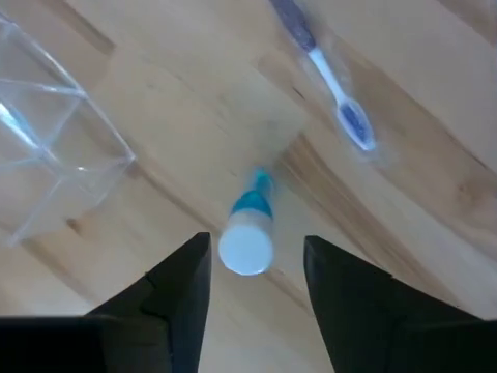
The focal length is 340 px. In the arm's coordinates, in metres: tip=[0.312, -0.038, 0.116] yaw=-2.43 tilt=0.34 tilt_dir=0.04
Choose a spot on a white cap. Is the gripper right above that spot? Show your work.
White cap: pixel (246, 242)
Going straight down, the gripper lands at: (267, 232)
Offset right in the picture: about -0.007 m
Offset up in the picture: about -0.004 m
Picture right, in the arm's axes = (cos(yaw), sin(yaw)) = (cos(-2.43), sin(-2.43)) = (-0.757, -0.653)
Picture up, in the arm's axes = (-sin(yaw), cos(yaw)) = (0.653, -0.757)
Move = offset right * picture right + offset up * picture up = -0.007 * (-0.757, -0.653) + (-0.004) * (0.653, -0.757) = (0.003, 0.008) m
Target = tip + move = (0.312, -0.038) + (0.003, 0.008) = (0.315, -0.030) m
Length of the move = sqrt(0.003^2 + 0.008^2) = 0.009 m
Lined up (within 0.02 m)? 0.009 < 0.02, so yes
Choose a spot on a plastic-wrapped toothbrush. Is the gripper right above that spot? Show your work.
Plastic-wrapped toothbrush: pixel (350, 113)
Going straight down, the gripper lands at: (267, 232)
Offset right in the picture: about 0.034 m
Offset up in the picture: about 0.050 m
Picture right, in the arm's axes = (cos(yaw), sin(yaw)) = (cos(-2.43), sin(-2.43)) = (-0.757, -0.653)
Picture up, in the arm's axes = (-sin(yaw), cos(yaw)) = (0.653, -0.757)
Move = offset right * picture right + offset up * picture up = 0.034 * (-0.757, -0.653) + 0.050 * (0.653, -0.757) = (0.007, -0.060) m
Target = tip + move = (0.312, -0.038) + (0.007, -0.060) = (0.319, -0.098) m
Length of the move = sqrt(0.007^2 + (-0.060)^2) = 0.060 m
Lined up (within 0.02 m)? 0.060 >= 0.02, so no
